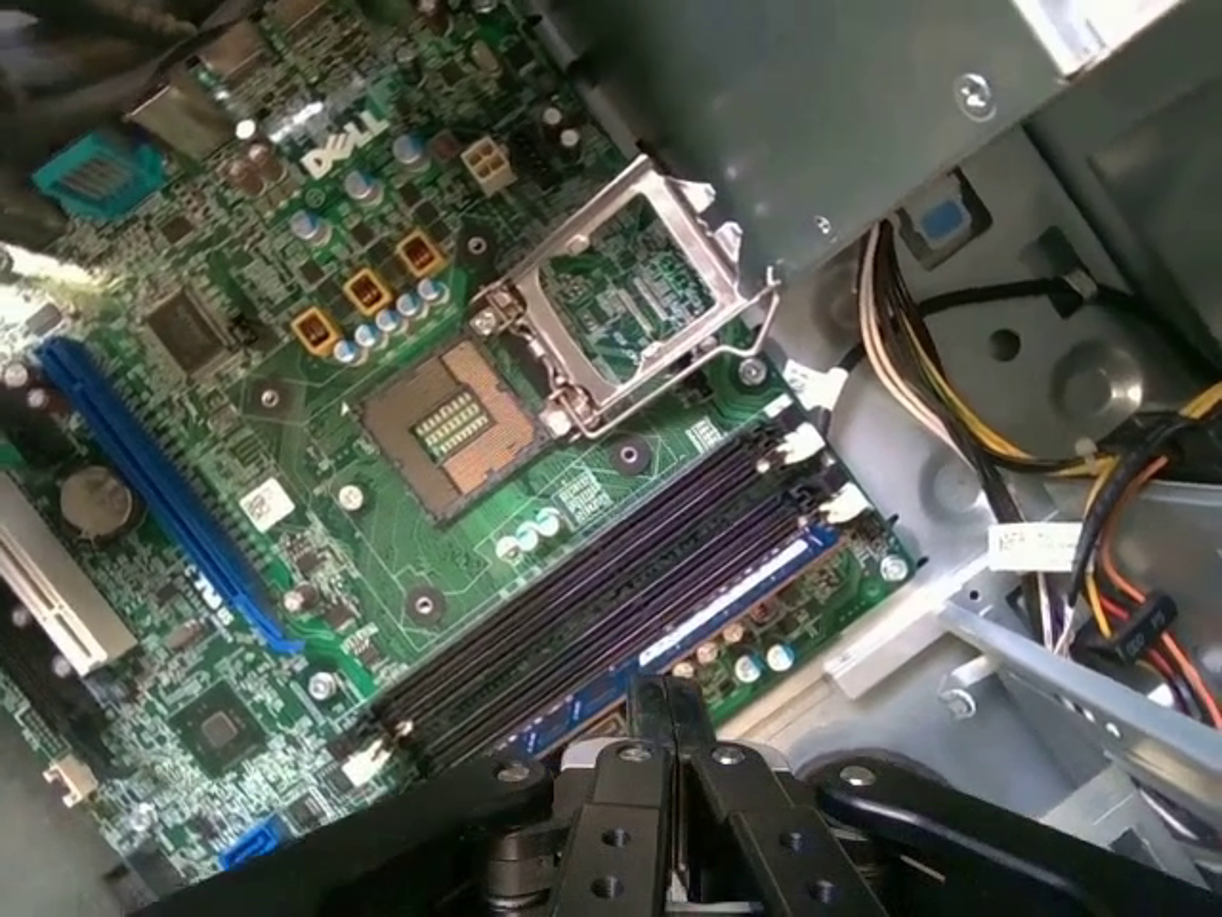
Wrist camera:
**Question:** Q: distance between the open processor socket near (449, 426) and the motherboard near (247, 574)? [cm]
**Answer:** about 7.1 cm

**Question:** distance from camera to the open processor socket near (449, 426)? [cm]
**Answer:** about 21.9 cm

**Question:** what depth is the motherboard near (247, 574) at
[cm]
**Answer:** about 21.4 cm

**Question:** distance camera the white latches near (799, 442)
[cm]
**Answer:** about 20.3 cm

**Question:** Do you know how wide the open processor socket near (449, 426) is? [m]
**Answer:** about 0.038 m

